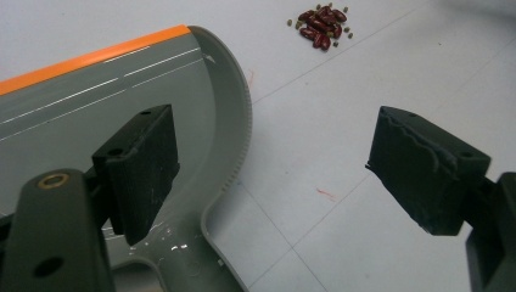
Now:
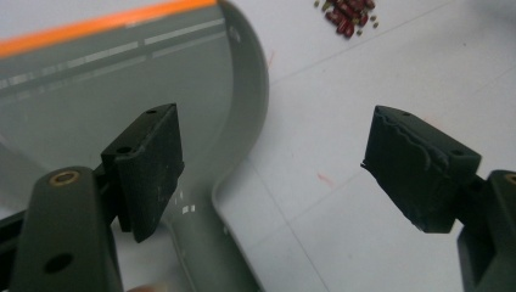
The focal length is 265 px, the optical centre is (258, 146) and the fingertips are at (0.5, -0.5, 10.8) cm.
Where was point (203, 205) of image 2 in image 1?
[194, 237]
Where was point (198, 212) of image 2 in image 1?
[189, 247]
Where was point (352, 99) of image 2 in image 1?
[339, 107]
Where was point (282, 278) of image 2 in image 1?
out of view
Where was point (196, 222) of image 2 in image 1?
[187, 258]
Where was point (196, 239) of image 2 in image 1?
[188, 278]
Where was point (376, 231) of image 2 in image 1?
[390, 244]
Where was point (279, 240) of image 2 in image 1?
[285, 267]
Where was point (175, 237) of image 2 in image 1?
[164, 280]
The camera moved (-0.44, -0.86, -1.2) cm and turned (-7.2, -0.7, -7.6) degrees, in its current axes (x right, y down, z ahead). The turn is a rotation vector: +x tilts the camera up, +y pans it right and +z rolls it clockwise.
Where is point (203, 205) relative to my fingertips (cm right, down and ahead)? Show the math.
Same point in image 1: (194, 237)
Lens distortion: small
Without the rotation = (194, 237) rotated by (7.2, 0.7, 7.6) degrees = (190, 192)
Disparity in x = 190 − 203 = -13 px
Pixels from centre = 190 − 258 = -68 px
Depth = (focal length × move right − pixels from centre × move ahead) / disparity = (265 × (-0.44) − (-68) × (-1.2)) / (-13) = (-116.6 − 81.6) / (-13) = -198.2 / (-13) = 15.2 cm
Right of the camera = (x − centre x) × depth / focal length = (203 − 258) × 15.2 / 265 = -3.2 cm
Down from the camera = (y − centre y) × depth / focal length = (205 − 146) × 15.2 / 265 = 3.4 cm
From the fingertips = (right, down, depth) − fingertips = (-3.2, 3.4, 15.2) − (0.5, -0.5, 10.8) = (-3.7, 3.9, 4.4) cm
Would the fingertips close on that exact spot? no
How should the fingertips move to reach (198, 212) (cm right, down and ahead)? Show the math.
Same point in image 1: (189, 247)
Lens distortion: small
Without the rotation = (189, 247) rotated by (7.2, 0.7, 7.6) degrees = (185, 201)
Disparity in x = 185 − 198 = -13 px
Pixels from centre = 185 − 258 = -73 px
Depth = (focal length × move right − pixels from centre × move ahead) / disparity = (265 × (-0.44) − (-73) × (-1.2)) / (-13) = (-116.6 − 87.6) / (-13) = -204.2 / (-13) = 15.7 cm
Right of the camera = (x − centre x) × depth / focal length = (198 − 258) × 15.7 / 265 = -3.6 cm
Down from the camera = (y − centre y) × depth / focal length = (212 − 146) × 15.7 / 265 = 3.9 cm
From the fingertips = (right, down, depth) − fingertips = (-3.6, 3.9, 15.7) − (0.5, -0.5, 10.8) = (-4.1, 4.4, 4.9) cm
Would the fingertips close on that exact spot? no
